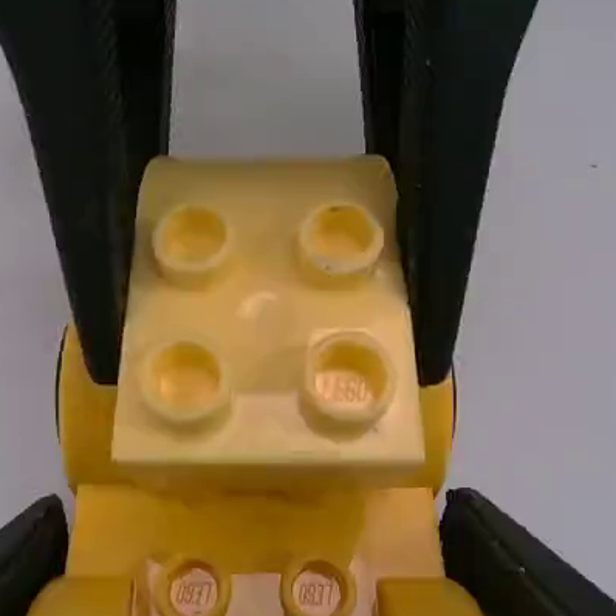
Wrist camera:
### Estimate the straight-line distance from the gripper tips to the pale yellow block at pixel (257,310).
4.1 cm.

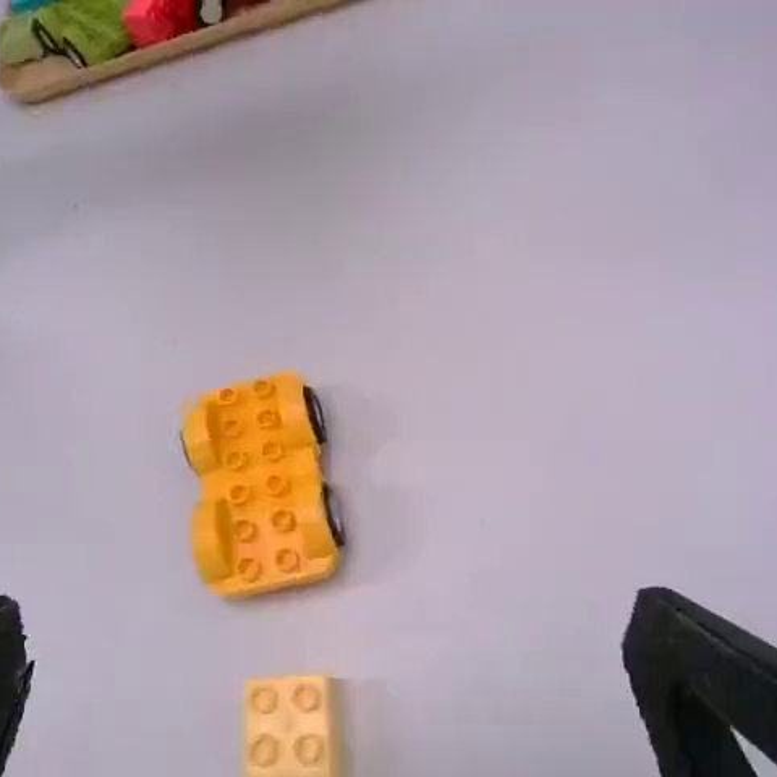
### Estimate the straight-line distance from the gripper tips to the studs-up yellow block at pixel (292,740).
15.2 cm.

